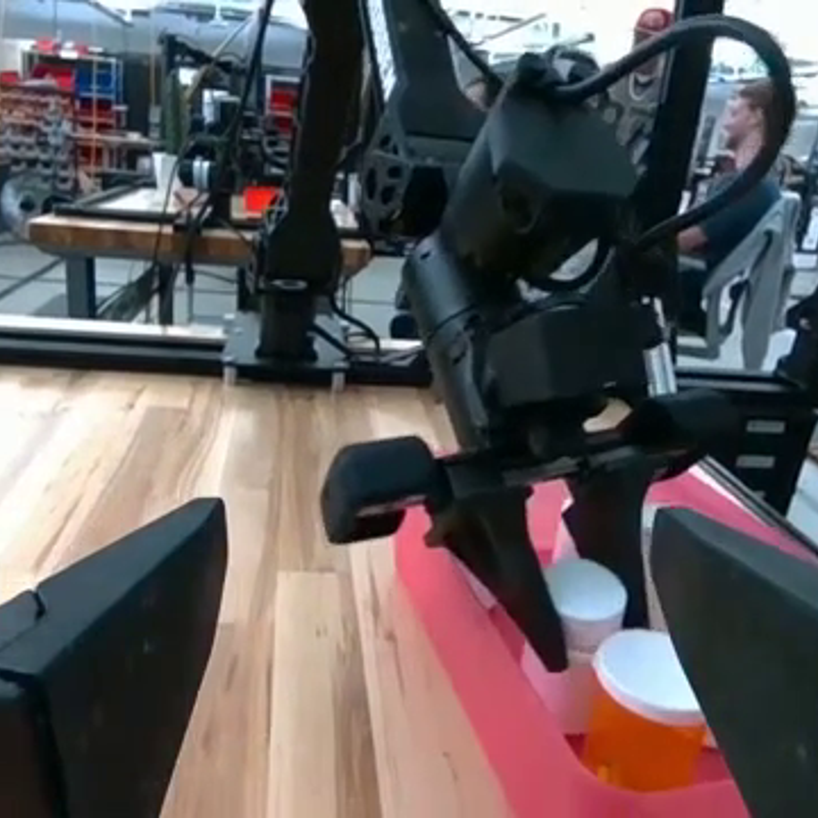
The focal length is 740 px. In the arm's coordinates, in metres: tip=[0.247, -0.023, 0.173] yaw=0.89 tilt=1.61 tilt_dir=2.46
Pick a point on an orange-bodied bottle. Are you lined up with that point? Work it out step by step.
Orange-bodied bottle: pixel (644, 725)
Where the gripper would land if lowered vertically: below the image
Gap right in the image ~ 0.094 m
Gap up in the image ~ 0.119 m
Image right, in the arm's axes = (cos(yaw), sin(yaw)) = (cos(0.89), sin(0.89)) = (0.629, 0.777)
Image up, in the arm's axes = (-sin(yaw), cos(yaw)) = (-0.777, 0.629)
Move = gap right * image right + gap up * image up = 0.094 * (0.629, 0.777) + 0.119 * (-0.777, 0.629) = (-0.033, 0.148) m
Target = tip + move = (0.247, -0.023) + (-0.033, 0.148) = (0.214, 0.125) m
Length of the move = sqrt((-0.033)**2 + 0.148**2) = 0.152 m
Lined up (within 0.02 m)? 0.152 >= 0.02, so no
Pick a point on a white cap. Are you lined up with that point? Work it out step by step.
White cap: pixel (635, 662)
Where the gripper would land if lowered vertically: below the image
Gap right in the image ~ 0.096 m
Gap up in the image ~ 0.141 m
Image right, in the arm's axes = (cos(yaw), sin(yaw)) = (cos(0.89), sin(0.89)) = (0.629, 0.777)
Image up, in the arm's axes = (-sin(yaw), cos(yaw)) = (-0.777, 0.629)
Move = gap right * image right + gap up * image up = 0.096 * (0.629, 0.777) + 0.141 * (-0.777, 0.629) = (-0.049, 0.163) m
Target = tip + move = (0.247, -0.023) + (-0.049, 0.163) = (0.198, 0.140) m
Length of the move = sqrt((-0.049)**2 + 0.163**2) = 0.170 m
Lined up (within 0.02 m)? 0.170 >= 0.02, so no
